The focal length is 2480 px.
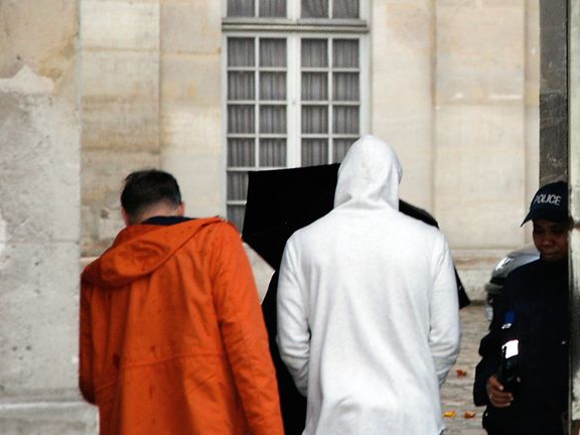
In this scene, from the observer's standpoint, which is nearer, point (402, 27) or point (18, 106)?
point (18, 106)

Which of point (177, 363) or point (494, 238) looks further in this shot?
point (494, 238)

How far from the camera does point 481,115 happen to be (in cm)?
2759

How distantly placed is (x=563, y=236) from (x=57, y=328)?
83.9 inches

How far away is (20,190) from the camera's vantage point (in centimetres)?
801

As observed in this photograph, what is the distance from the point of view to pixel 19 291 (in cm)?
801

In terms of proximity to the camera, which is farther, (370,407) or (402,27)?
(402,27)

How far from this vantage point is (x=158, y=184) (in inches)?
349

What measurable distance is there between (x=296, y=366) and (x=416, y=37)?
63.7ft

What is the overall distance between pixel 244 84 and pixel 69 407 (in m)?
20.3

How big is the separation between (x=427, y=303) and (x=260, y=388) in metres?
0.67

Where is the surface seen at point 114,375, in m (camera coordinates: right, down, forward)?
(-0.61, 0.55, 8.66)

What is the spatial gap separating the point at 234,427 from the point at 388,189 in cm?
97

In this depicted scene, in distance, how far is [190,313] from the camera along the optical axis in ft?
27.1

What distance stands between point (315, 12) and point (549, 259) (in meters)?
19.1

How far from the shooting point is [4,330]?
7.99 metres

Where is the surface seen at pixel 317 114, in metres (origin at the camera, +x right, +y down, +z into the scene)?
(0.32, -1.19, 28.52)

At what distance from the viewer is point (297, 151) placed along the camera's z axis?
2836 centimetres

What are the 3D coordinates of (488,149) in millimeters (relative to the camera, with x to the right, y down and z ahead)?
(2212, -756, 27584)

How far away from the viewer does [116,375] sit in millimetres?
8652

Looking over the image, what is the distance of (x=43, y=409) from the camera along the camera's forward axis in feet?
26.1
